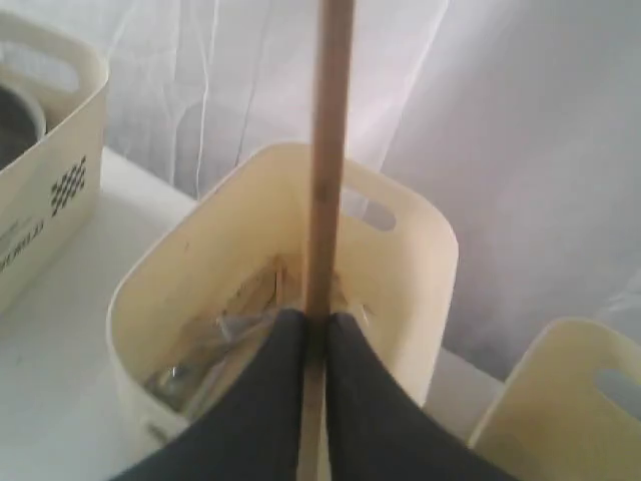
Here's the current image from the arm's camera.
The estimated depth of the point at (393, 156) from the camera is 476 millimetres.
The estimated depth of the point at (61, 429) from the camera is 359 millimetres.
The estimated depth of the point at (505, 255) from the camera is 481 millimetres.
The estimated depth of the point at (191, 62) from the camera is 527 millimetres.
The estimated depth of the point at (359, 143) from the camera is 485 millimetres.
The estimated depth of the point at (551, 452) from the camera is 404 millimetres.
